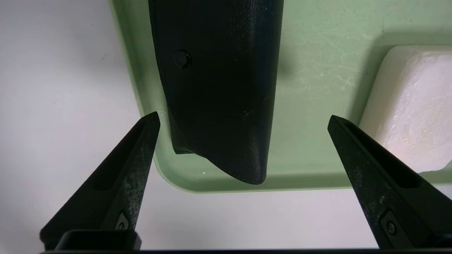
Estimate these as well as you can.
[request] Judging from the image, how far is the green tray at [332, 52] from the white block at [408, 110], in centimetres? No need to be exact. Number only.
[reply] 6
